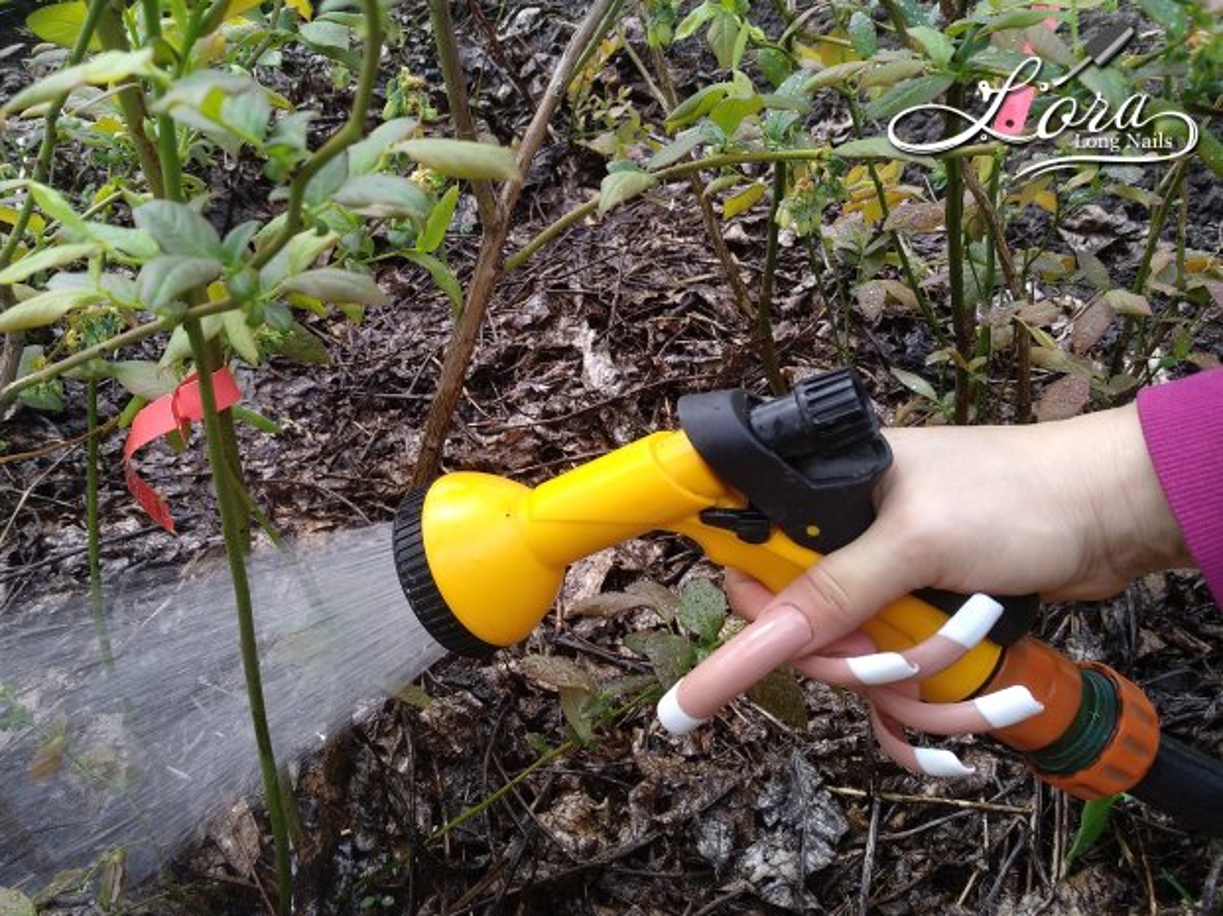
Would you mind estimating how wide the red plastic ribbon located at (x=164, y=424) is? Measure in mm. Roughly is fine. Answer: 17 mm.
